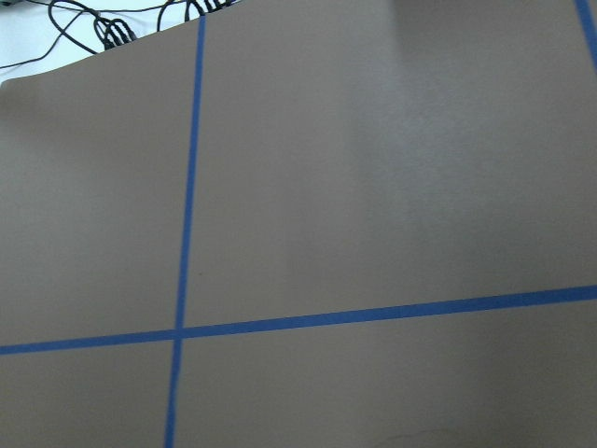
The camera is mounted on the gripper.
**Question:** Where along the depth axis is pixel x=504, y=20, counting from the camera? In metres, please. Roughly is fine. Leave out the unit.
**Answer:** 0.41

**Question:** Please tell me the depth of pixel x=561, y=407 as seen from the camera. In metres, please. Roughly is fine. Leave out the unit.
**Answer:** 0.30

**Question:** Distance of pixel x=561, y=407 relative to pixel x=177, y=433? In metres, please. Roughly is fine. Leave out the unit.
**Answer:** 0.31

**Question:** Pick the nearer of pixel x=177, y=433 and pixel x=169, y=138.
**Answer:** pixel x=177, y=433

